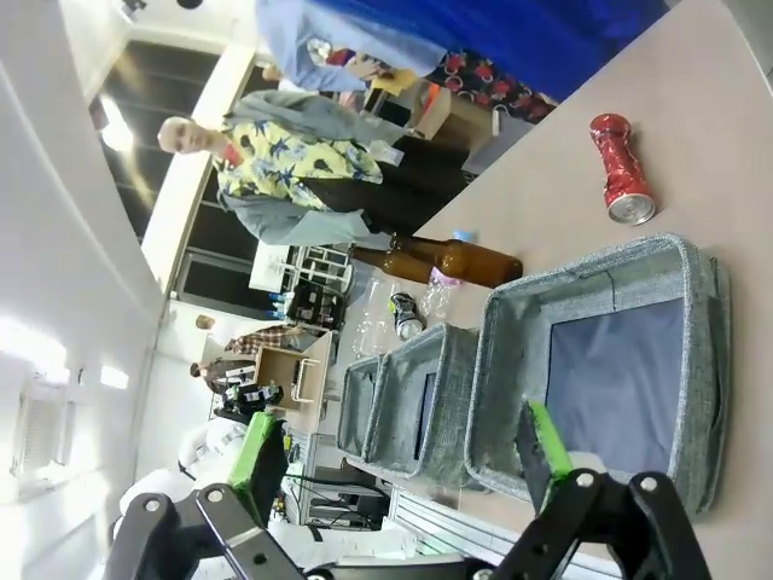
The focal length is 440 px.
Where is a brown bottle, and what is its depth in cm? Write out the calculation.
Location: (463, 260)
Opposite edges: (452, 277), (461, 240)
Apparent size = sqrt((461 - 452)^2 + (277 - 240)^2) = 38 px
True size ≈ 5.3 cm
Distance from the camera = focal length * true size / apparent size = 440 * 5.3 / 38 = 61.4 cm
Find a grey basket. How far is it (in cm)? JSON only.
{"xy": [443, 446], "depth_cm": 53.1}
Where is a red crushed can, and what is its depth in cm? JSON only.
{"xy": [629, 199], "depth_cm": 38.2}
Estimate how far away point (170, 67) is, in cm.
429.6
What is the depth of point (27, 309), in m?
2.03
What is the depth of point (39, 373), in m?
2.23
